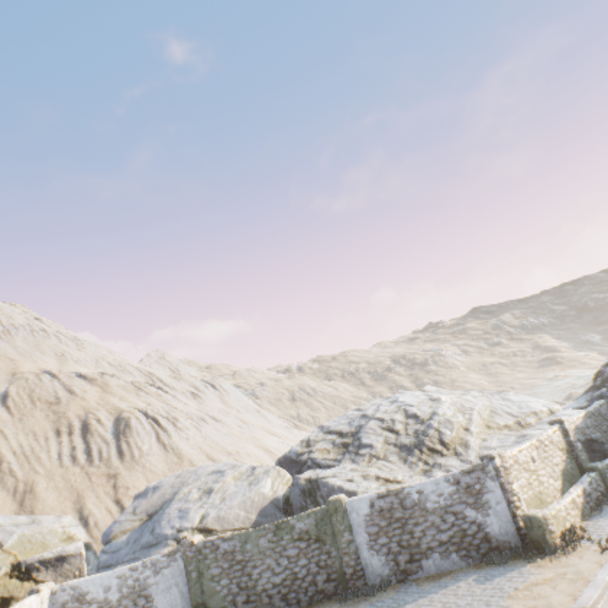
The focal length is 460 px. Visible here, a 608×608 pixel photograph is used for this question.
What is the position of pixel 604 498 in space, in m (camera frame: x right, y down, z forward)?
(11.72, 7.63, 17.82)

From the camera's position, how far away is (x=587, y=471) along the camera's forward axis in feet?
62.7

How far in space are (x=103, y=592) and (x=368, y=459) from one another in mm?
12785

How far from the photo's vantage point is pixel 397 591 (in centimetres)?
1571

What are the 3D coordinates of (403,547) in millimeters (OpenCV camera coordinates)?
(3562, 8721, 16594)

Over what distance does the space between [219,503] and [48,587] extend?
706 cm

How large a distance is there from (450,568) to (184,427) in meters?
42.6

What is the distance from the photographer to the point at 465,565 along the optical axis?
15.9 m

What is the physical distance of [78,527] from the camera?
84.0 feet

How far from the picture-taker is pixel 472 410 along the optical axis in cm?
2793

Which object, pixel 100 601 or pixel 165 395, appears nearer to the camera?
pixel 100 601

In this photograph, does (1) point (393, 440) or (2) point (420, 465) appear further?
(1) point (393, 440)

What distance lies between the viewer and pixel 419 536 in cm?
1652

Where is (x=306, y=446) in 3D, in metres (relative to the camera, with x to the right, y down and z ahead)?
(0.19, 8.59, 27.91)

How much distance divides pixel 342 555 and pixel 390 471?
602 centimetres

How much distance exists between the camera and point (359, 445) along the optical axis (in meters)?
25.5

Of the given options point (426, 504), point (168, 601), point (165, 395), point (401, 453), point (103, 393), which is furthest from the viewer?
point (165, 395)

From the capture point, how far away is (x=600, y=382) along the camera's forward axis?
31.2 m

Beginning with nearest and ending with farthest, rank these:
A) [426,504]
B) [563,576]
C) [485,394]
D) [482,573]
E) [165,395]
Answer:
[563,576] → [482,573] → [426,504] → [485,394] → [165,395]

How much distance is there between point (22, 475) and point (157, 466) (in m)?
11.1

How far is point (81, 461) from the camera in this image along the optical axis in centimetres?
4439

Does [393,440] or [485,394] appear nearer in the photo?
[393,440]

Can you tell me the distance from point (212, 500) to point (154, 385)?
48.8 meters
